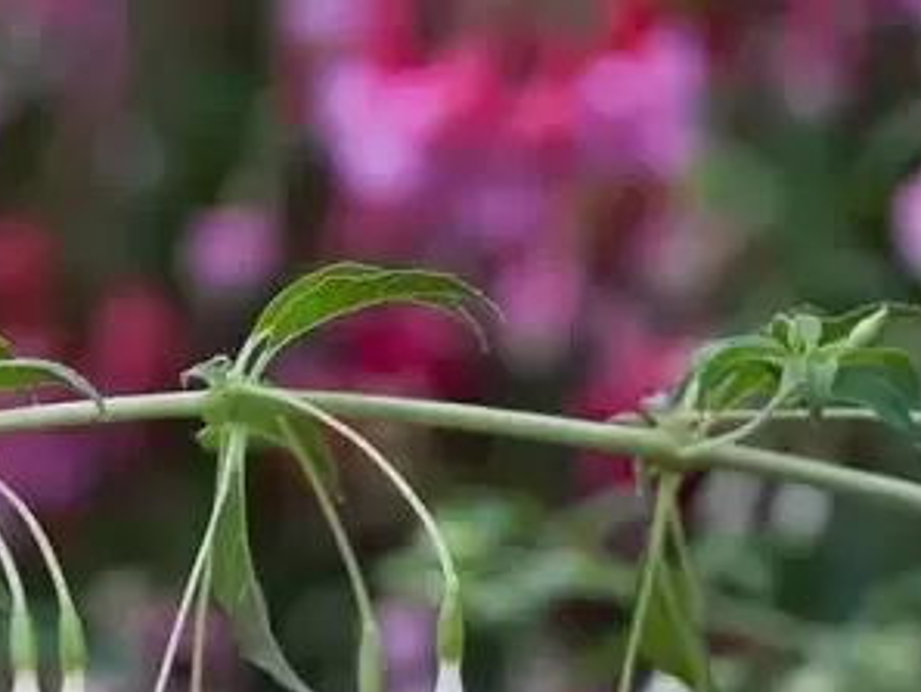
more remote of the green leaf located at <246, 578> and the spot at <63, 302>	the spot at <63, 302>
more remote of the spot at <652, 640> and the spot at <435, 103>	the spot at <435, 103>
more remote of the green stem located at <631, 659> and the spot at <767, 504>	the spot at <767, 504>
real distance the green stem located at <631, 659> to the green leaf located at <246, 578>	4.9 cm
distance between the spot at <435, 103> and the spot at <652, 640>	48.4 cm
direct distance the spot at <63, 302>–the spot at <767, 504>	27.5 cm
